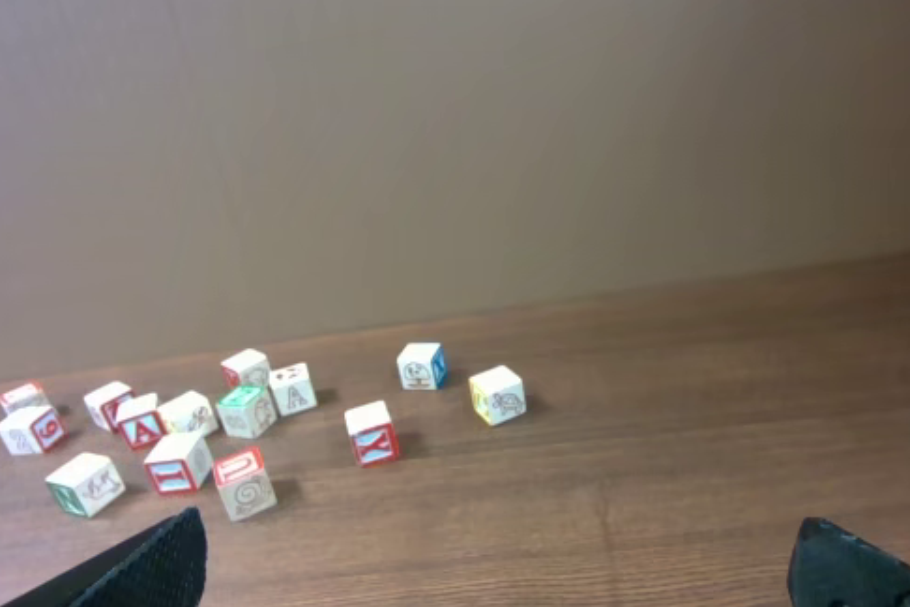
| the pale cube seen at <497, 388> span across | 3.9 centimetres |
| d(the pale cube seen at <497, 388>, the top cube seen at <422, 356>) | 8.8 centimetres |
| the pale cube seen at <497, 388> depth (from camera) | 45.0 centimetres |
